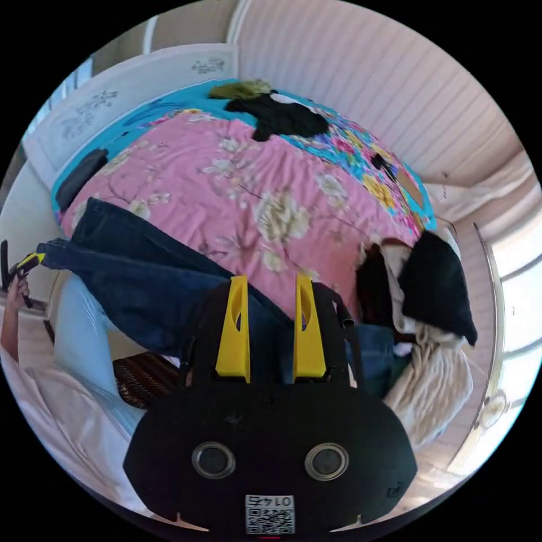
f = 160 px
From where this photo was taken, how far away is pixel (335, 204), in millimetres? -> Around 471 mm
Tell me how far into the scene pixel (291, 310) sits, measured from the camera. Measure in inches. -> Around 13 in
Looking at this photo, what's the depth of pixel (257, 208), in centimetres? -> Around 41 cm
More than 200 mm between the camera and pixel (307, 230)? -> Yes
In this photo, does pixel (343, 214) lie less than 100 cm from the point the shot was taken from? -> Yes
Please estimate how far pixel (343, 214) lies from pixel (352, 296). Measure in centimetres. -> Around 26 cm
